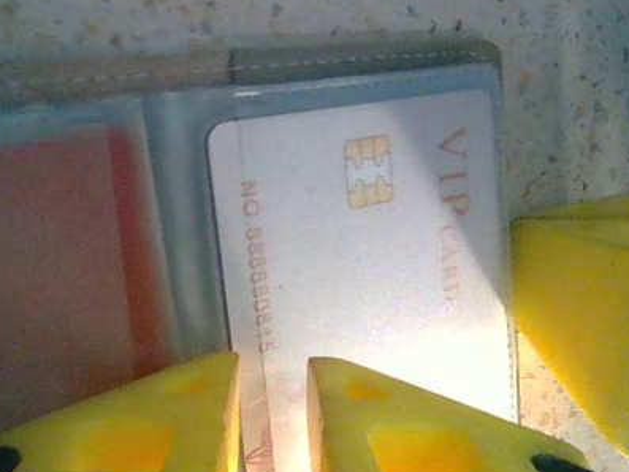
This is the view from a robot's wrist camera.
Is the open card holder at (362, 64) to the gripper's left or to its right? right
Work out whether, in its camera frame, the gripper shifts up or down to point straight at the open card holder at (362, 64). up
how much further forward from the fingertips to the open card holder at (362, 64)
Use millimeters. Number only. 39
